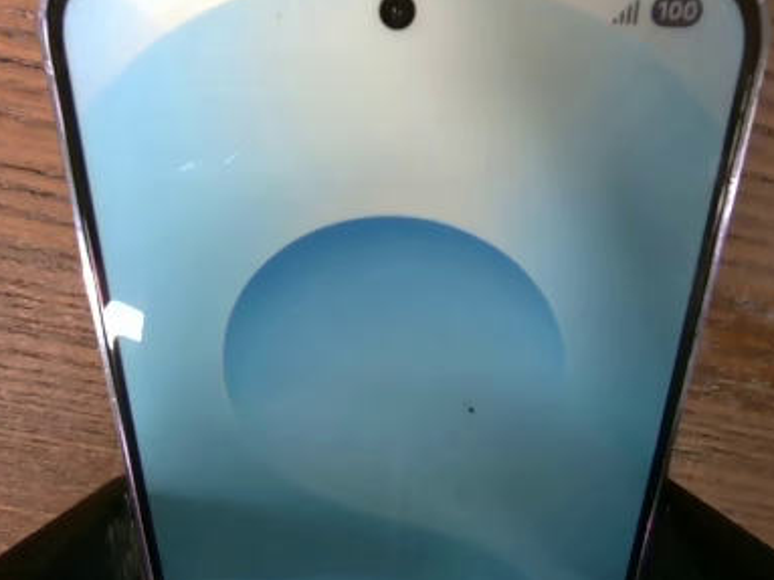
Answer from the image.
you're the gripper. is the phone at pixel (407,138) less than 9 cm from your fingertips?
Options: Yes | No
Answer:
Yes
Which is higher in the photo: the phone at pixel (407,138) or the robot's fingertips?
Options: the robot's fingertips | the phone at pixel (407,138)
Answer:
the phone at pixel (407,138)
